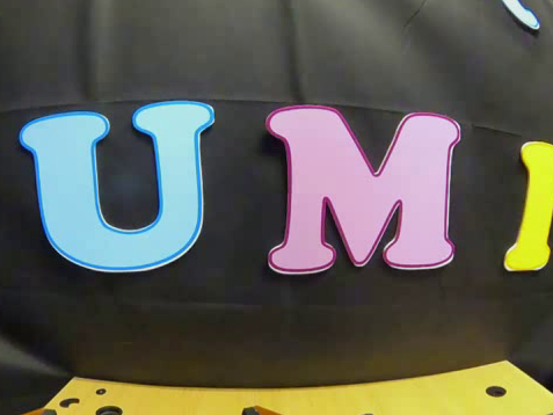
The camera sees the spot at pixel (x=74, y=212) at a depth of 0.552 m.
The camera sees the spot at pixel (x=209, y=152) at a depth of 0.583 m.
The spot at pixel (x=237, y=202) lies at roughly 0.601 m from the camera.
